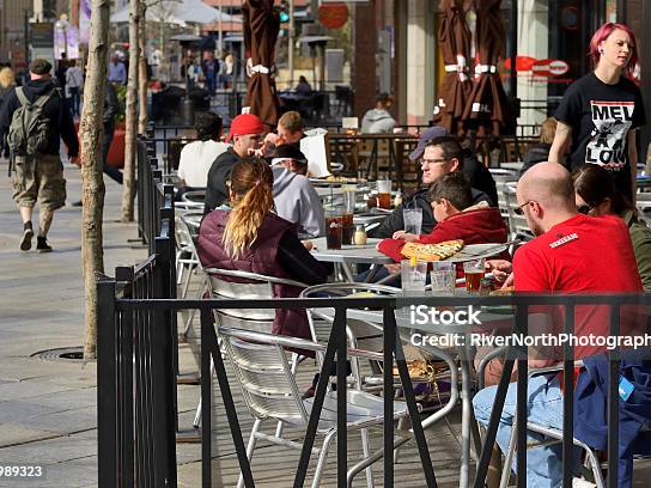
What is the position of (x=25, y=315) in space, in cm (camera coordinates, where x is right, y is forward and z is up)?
(-223, 2082, -53)

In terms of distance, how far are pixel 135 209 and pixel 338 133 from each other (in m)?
5.11

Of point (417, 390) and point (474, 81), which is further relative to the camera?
point (474, 81)

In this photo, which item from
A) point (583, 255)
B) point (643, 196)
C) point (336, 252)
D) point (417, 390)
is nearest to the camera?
point (583, 255)

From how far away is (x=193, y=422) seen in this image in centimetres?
1384

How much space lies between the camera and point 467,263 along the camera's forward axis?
1178 centimetres

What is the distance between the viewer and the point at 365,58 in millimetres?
78408

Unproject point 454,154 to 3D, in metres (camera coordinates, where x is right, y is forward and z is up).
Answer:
(0.77, 16.67, 0.53)

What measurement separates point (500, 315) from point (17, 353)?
35.1ft

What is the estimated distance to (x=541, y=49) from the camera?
45.6m

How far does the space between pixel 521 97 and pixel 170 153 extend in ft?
43.8

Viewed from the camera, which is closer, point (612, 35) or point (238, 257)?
point (238, 257)

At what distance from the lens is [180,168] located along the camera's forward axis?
24175 millimetres

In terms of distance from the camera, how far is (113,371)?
7.43m

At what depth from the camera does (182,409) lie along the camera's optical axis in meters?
14.5

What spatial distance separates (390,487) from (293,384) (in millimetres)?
2195

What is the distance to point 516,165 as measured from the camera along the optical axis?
27.0m

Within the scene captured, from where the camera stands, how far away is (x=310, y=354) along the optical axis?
12334mm

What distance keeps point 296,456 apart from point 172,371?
4682 millimetres

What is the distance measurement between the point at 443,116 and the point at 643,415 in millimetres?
22652

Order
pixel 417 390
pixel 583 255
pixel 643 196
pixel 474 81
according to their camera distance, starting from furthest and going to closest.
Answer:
pixel 474 81, pixel 643 196, pixel 417 390, pixel 583 255

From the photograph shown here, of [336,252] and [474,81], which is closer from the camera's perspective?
[336,252]

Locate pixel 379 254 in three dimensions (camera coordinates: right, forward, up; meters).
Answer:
(0.29, 14.73, -0.05)
